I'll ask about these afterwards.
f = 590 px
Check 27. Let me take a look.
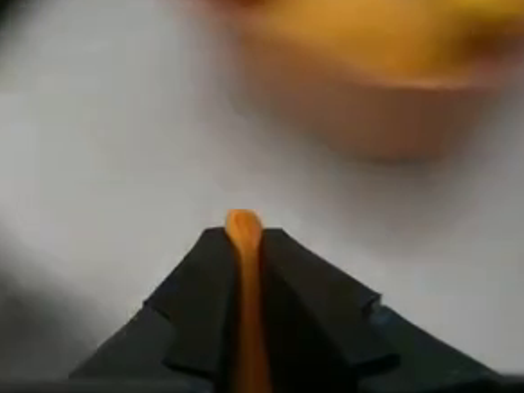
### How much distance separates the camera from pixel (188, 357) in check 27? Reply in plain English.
Looking through the camera, pixel (188, 357) in check 27 is about 6 cm away.

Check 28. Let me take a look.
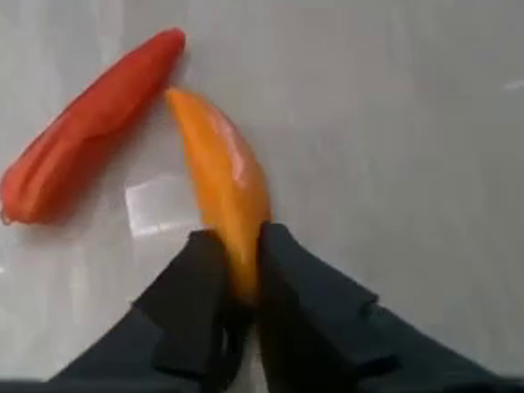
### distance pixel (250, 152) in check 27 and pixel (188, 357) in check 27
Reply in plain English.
The distance separating pixel (250, 152) in check 27 and pixel (188, 357) in check 27 is roughly 21 cm.

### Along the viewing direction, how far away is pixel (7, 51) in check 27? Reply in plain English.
The camera sees pixel (7, 51) in check 27 at a depth of 32 cm.

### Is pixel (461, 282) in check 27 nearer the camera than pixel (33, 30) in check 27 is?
yep

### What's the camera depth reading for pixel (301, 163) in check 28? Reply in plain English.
Pixel (301, 163) in check 28 sits 11 cm from the camera.

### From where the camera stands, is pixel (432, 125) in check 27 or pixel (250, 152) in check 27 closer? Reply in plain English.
Comparing pixel (432, 125) in check 27 with pixel (250, 152) in check 27, the nearer to the camera is pixel (432, 125) in check 27.

